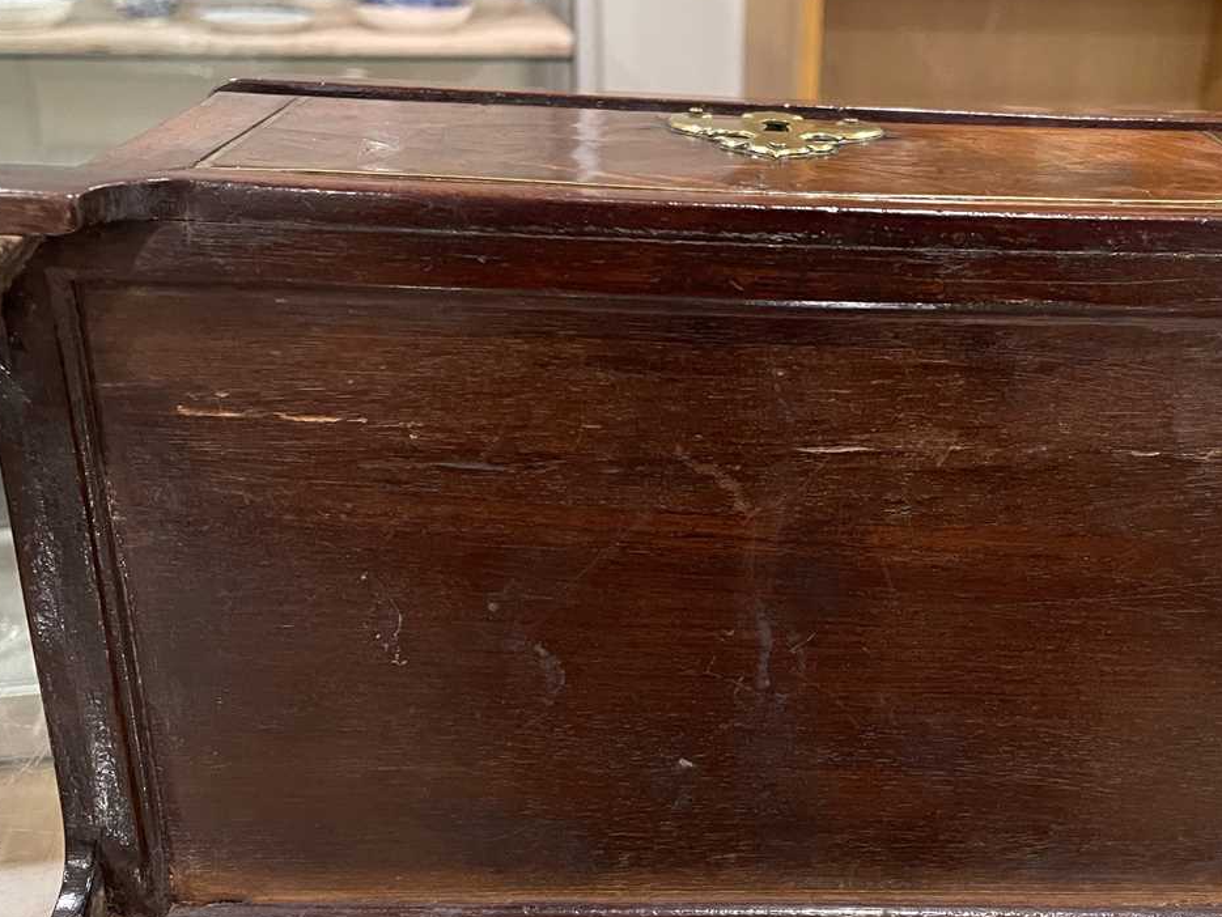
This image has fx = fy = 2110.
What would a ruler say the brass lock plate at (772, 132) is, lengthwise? About 40 mm
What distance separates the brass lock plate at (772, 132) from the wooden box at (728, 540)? About 84 mm
